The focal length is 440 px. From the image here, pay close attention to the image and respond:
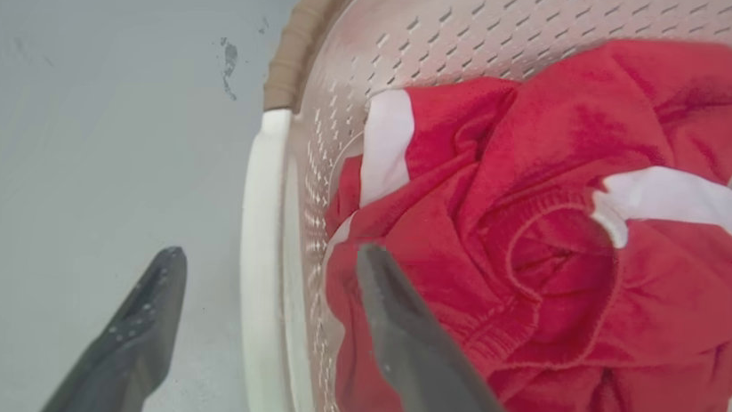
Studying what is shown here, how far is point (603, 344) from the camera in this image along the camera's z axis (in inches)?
9.11

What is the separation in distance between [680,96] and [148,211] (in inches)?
12.53

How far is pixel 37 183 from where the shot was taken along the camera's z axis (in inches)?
11.24

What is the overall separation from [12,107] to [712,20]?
43.4 centimetres

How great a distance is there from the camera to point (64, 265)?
275 mm

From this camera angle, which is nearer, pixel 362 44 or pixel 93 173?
pixel 362 44

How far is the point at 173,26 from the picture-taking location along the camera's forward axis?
30.3cm

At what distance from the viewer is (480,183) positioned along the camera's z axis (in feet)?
0.77

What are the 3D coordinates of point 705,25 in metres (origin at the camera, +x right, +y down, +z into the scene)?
(0.161, -0.086, 0.237)

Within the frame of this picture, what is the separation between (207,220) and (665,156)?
0.26 metres

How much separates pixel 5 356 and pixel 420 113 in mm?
324

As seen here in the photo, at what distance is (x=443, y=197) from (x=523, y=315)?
73mm

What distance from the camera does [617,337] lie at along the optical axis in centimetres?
23.1

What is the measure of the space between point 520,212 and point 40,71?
344 millimetres

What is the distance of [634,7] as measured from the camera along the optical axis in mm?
223

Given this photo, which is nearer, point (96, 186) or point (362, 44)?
point (362, 44)

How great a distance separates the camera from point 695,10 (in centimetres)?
22.6

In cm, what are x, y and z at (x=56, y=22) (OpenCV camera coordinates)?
(-23.4, -14.2, 30.0)

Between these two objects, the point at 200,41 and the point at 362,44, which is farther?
the point at 200,41

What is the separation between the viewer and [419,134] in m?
0.26

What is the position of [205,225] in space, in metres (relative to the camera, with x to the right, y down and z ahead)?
(-0.109, 0.013, 0.285)
